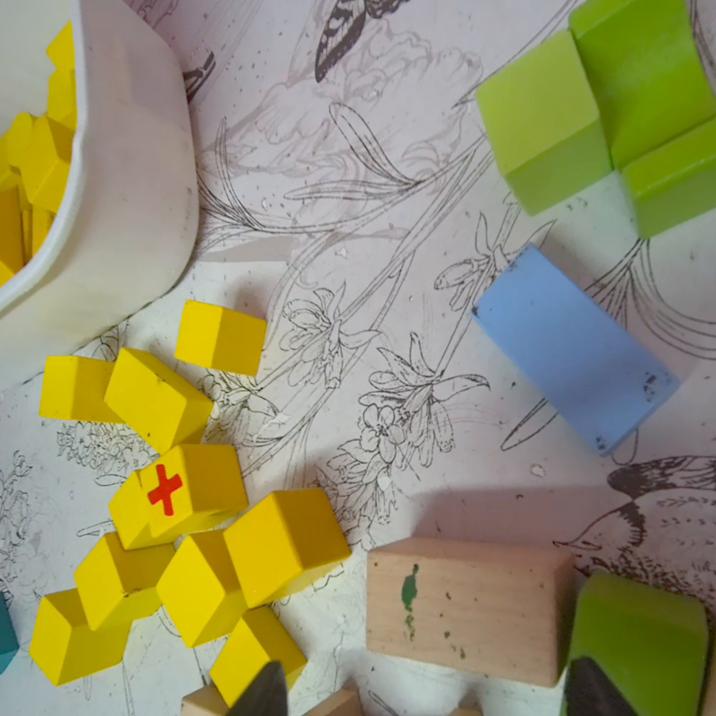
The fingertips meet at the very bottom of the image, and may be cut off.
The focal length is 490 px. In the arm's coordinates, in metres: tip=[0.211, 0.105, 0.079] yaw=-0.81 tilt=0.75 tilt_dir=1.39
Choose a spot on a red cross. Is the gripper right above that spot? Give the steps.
Red cross: at (160, 495)
Spot straight below the gripper: (504, 630)
Error right in the image: about -0.150 m
Error up in the image: about 0.031 m
Image right, in the arm's axes = (cos(yaw), sin(yaw)) = (cos(-0.81), sin(-0.81)) = (0.689, -0.724)
Image up, in the arm's axes = (-sin(yaw), cos(yaw)) = (0.724, 0.689)
Move = error right * image right + error up * image up = -0.150 * (0.689, -0.724) + 0.031 * (0.724, 0.689) = (-0.081, 0.130) m
New position = tip + move = (0.211, 0.105) + (-0.081, 0.130) = (0.130, 0.235) m
Distance to move = sqrt((-0.081)^2 + 0.130^2) = 0.153 m
Lined up (within 0.02 m)? 0.153 >= 0.02, so no
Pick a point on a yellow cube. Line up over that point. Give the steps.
Yellow cube: at (286, 540)
Spot straight below the gripper: (504, 630)
Error right in the image: about -0.080 m
Error up in the image: about 0.018 m
Image right, in the arm's axes = (cos(yaw), sin(yaw)) = (cos(-0.81), sin(-0.81)) = (0.689, -0.724)
Image up, in the arm's axes = (-sin(yaw), cos(yaw)) = (0.724, 0.689)
Move = error right * image right + error up * image up = -0.080 * (0.689, -0.724) + 0.018 * (0.724, 0.689) = (-0.042, 0.070) m
New position = tip + move = (0.211, 0.105) + (-0.042, 0.070) = (0.169, 0.175) m
Distance to move = sqrt((-0.042)^2 + 0.070^2) = 0.082 m
Lined up before moving (within 0.02 m)? 0.082 >= 0.02, so no
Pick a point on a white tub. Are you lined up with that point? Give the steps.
White tub: at (117, 248)
Spot straight below the gripper: (504, 630)
Error right in the image: about -0.170 m
Error up in the image: about 0.130 m
Image right, in the arm's axes = (cos(yaw), sin(yaw)) = (cos(-0.81), sin(-0.81)) = (0.689, -0.724)
Image up, in the arm's axes = (-sin(yaw), cos(yaw)) = (0.724, 0.689)
Move = error right * image right + error up * image up = -0.170 * (0.689, -0.724) + 0.130 * (0.724, 0.689) = (-0.023, 0.213) m
New position = tip + move = (0.211, 0.105) + (-0.023, 0.213) = (0.188, 0.318) m
Distance to move = sqrt((-0.023)^2 + 0.213^2) = 0.214 m
Lined up (within 0.02 m)? 0.214 >= 0.02, so no
